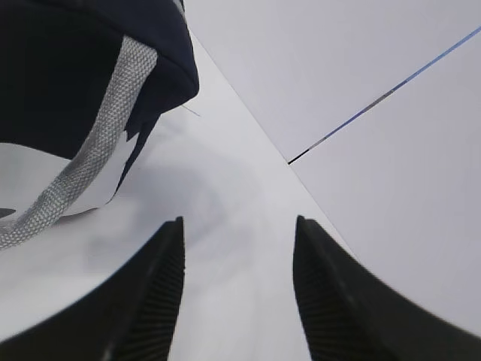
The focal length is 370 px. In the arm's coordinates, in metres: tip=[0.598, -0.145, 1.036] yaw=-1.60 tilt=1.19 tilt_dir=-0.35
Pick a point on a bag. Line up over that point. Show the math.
Bag: pixel (68, 68)
Where the gripper would land: (27, 360)
Gap right in the picture ≈ -0.061 m, ignoring height (the point only appears right of the landing spot because of the viewpoint)
Gap up in the picture ≈ 0.099 m
Picture right, in the arm's axes = (cos(yaw), sin(yaw)) = (cos(-1.60), sin(-1.60)) = (-0.029, -1.000)
Picture up, in the arm's axes = (-sin(yaw), cos(yaw)) = (1.000, -0.029)
Move = gap right × picture right + gap up × picture up = -0.061 × (-0.029, -1.000) + 0.099 × (1.000, -0.029) = (0.101, 0.058) m
New position = tip + move = (0.598, -0.145) + (0.101, 0.058) = (0.699, -0.087) m
Distance to move = √(0.101² + 0.058²) = 0.116 m
Lined up already (within 0.02 m)? 0.116 ≥ 0.02, so no
